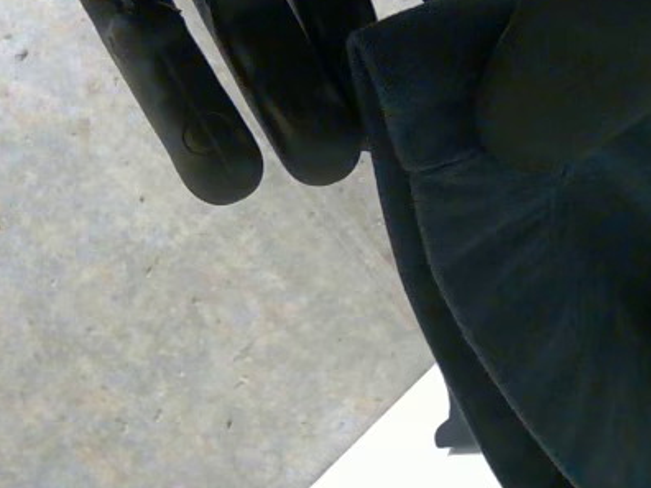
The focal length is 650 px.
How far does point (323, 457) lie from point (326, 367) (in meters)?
0.087

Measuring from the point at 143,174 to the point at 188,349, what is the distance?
6.72 inches

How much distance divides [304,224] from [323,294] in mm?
74

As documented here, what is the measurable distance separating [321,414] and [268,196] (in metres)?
0.223

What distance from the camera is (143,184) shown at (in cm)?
63.2

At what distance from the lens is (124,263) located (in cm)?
62.7

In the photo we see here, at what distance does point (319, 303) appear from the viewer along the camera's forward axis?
0.661 metres

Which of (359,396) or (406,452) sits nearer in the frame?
(406,452)

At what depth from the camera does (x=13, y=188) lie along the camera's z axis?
0.610m

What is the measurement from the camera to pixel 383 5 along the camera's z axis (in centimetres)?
68.5

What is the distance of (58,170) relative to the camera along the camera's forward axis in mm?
618

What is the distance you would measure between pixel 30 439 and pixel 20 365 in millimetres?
65

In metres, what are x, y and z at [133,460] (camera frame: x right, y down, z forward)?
(-0.172, 0.196, 0.623)

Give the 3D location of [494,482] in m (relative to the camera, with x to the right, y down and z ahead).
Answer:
(0.109, 0.153, 0.419)

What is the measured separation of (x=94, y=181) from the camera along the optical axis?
24.56 inches

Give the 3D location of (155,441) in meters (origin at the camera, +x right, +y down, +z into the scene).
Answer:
(-0.155, 0.180, 0.628)

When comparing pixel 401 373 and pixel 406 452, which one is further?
pixel 401 373

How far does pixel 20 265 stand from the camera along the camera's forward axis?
609 millimetres

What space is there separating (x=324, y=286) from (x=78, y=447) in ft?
0.863

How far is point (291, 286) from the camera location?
25.83 inches
